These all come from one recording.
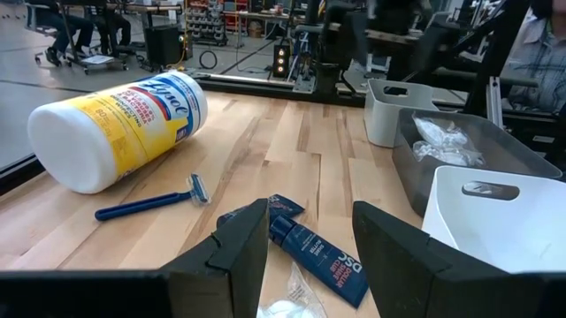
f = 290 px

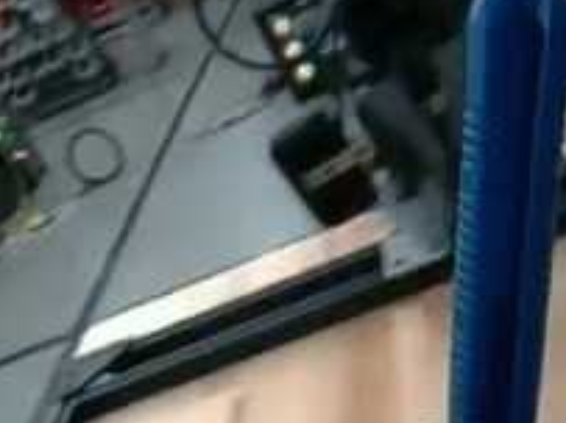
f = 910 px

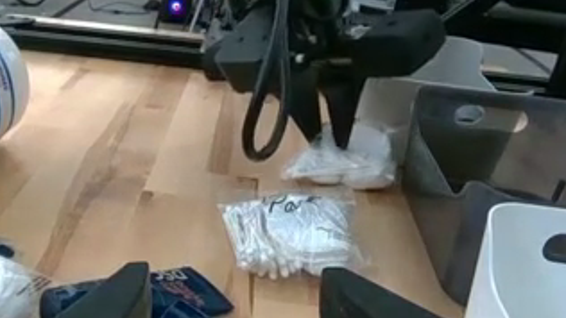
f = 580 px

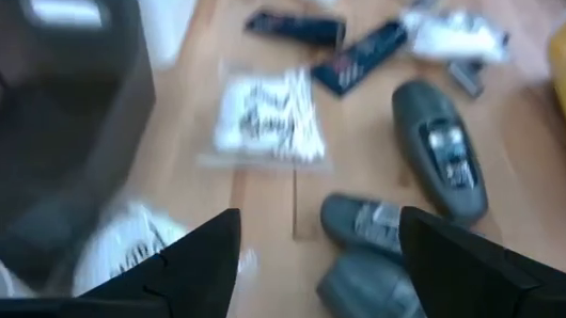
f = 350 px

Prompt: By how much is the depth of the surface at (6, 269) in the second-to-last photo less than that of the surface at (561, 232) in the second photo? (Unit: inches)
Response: 15.0 inches

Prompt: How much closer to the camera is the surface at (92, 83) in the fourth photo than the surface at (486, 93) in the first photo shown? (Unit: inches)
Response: 12.6 inches

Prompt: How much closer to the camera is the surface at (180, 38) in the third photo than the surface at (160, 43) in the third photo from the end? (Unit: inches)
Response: 190.2 inches

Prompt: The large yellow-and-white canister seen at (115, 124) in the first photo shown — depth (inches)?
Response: 12.3 inches

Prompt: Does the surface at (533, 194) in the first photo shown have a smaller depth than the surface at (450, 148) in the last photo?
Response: nope

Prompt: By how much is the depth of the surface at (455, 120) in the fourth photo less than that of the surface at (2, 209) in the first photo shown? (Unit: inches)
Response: 2.7 inches

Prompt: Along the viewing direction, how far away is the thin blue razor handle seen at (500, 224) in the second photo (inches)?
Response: 3.5 inches

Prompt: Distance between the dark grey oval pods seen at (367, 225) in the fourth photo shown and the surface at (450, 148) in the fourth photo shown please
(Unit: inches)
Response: 3.3 inches

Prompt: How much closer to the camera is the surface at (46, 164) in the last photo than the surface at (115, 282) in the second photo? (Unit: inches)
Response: 128.5 inches

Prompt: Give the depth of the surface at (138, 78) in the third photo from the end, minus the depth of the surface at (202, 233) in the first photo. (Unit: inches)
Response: 209.3 inches

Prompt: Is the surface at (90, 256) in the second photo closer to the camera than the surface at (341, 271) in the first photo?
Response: nope

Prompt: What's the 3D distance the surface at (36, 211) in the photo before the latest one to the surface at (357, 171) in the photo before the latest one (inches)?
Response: 9.9 inches

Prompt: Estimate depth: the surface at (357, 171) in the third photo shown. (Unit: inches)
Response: 18.9 inches

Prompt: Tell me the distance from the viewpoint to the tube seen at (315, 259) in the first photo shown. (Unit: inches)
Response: 10.4 inches

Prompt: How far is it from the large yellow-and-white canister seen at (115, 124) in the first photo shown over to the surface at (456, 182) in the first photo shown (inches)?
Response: 14.3 inches

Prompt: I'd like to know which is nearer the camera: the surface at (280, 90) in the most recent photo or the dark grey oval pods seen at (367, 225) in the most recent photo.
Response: the dark grey oval pods seen at (367, 225) in the most recent photo

